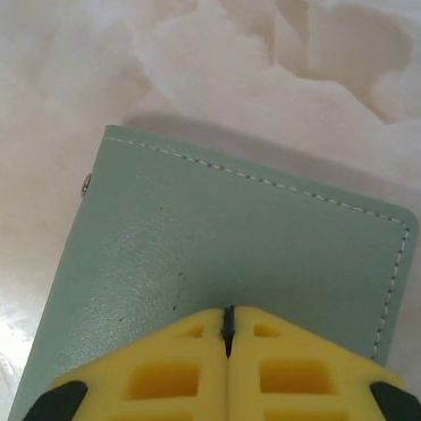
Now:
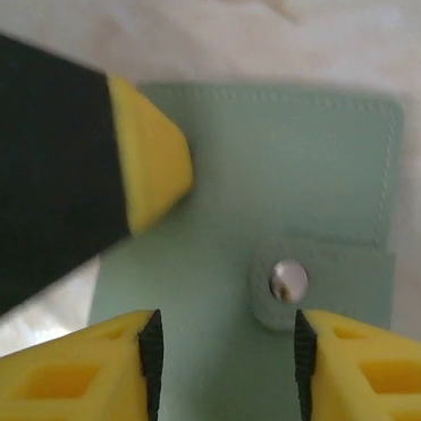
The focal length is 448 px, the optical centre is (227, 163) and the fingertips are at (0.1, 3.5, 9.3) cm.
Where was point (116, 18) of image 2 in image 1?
[146, 69]
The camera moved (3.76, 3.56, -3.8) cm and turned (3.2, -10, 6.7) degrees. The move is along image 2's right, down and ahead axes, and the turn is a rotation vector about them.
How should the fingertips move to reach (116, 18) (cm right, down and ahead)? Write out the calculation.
Match in image 1: (146, 69)
Lens distortion: small
With the camera's turn undone = (146, 69) rotated by (-3.2, 10, -6.7) degrees = (217, 102)
Parallax in x = 217 - 116 = 101 px
Pixels from centre = 217 - 227 = -10 px
Depth = (focal length * move right - pixels from centre * move ahead) / parallax = (448 * 3.76 - (-10) * (-3.8)) / 101 = (1684.48 - 38) / 101 = 1646.48 / 101 = 16.3 cm
Right of the camera = (x - centre x) * depth / focal length = (116 - 227) * 16.3 / 448 = -4.0 cm
Down from the camera = (y - centre y) * depth / focal length = (18 - 163) * 16.3 / 448 = -5.3 cm
From the fingertips = (right, down, depth) - fingertips = (-4.0, -5.3, 16.3) - (0.1, 3.5, 9.3) = (-4.1, -8.8, 7.0) cm
Would closing now pinch that exact spot? no
